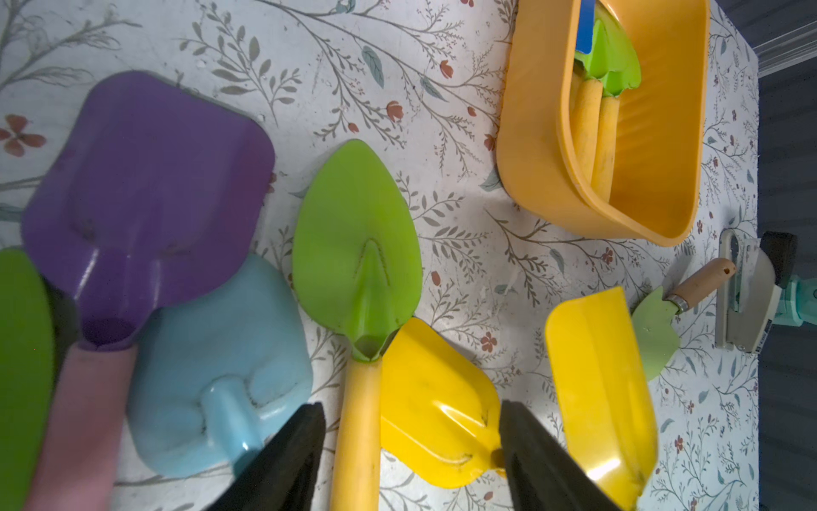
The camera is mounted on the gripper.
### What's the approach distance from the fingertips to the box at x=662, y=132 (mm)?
203

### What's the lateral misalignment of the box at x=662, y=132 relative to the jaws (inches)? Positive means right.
+8.7

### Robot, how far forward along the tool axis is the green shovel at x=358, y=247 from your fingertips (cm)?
6.6

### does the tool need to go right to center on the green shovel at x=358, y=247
No.

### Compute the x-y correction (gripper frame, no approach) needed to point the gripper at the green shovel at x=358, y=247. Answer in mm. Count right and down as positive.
[-24, -27]

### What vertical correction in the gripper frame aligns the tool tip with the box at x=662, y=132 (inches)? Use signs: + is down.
-2.6

